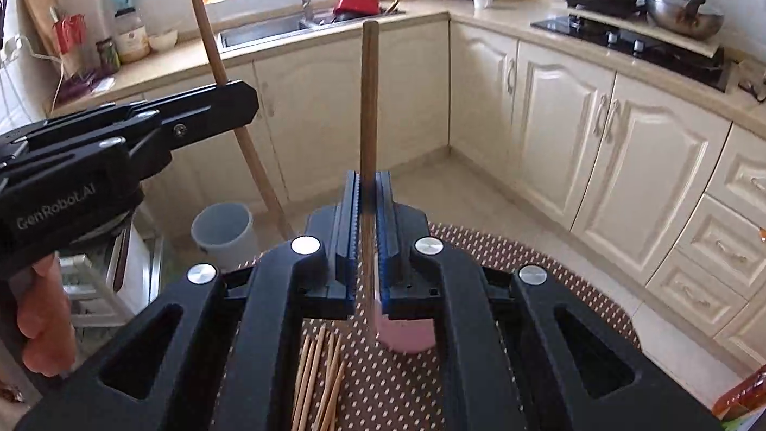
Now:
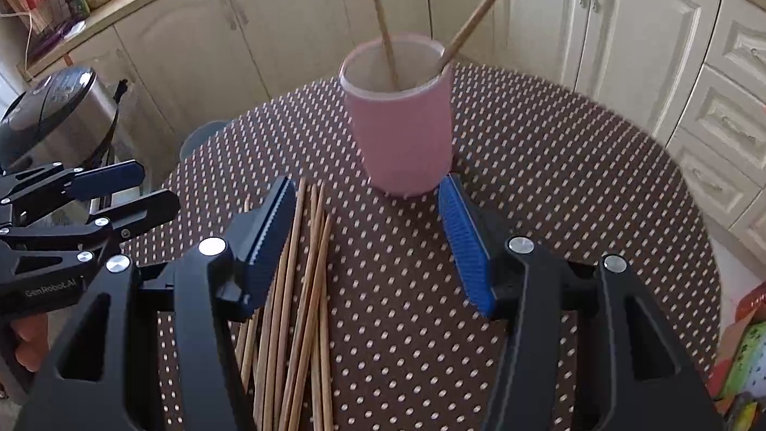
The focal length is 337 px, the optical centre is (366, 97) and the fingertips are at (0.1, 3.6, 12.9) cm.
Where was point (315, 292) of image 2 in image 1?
[328, 417]
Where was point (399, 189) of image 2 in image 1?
[401, 346]
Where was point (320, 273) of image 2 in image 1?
[333, 405]
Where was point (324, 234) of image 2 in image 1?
[338, 375]
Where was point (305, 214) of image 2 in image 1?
[323, 355]
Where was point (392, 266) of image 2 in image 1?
[392, 412]
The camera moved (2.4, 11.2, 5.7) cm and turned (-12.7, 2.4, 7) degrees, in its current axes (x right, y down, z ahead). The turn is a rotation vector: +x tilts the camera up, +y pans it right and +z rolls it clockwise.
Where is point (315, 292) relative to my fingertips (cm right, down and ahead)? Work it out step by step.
Same point in image 1: (328, 417)
Lens distortion: too large to triangulate
Depth by eye ≈ 20.7 cm
Right of the camera ≈ -3.6 cm
Down from the camera ≈ 13.8 cm
From the fingertips = (right, down, depth) - fingertips = (-3.6, 13.8, 20.7) - (0.1, 3.6, 12.9) = (-3.7, 10.2, 7.8) cm
Would the fingertips close on that exact spot? no
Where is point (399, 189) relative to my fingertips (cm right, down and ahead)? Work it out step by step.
Same point in image 1: (401, 346)
Lens distortion: too large to triangulate
Depth by eye ≈ 27.1 cm
Right of the camera ≈ 2.8 cm
Down from the camera ≈ 7.7 cm
From the fingertips = (right, down, depth) - fingertips = (2.8, 7.7, 27.1) - (0.1, 3.6, 12.9) = (2.7, 4.1, 14.2) cm
Would the fingertips close on that exact spot? no
